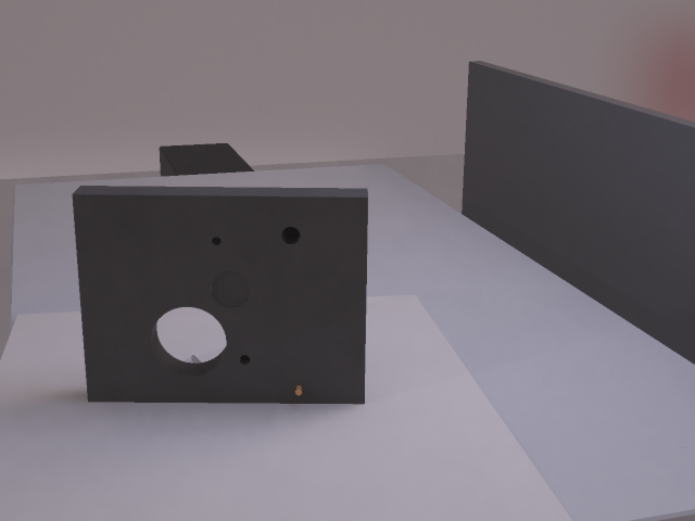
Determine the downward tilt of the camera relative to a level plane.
Roughly 18°

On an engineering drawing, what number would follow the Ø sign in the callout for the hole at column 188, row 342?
Roughly 5 centimeters

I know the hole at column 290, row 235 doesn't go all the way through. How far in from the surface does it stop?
Roughly 2 centimeters

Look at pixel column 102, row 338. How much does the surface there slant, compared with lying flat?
Roughly 90°

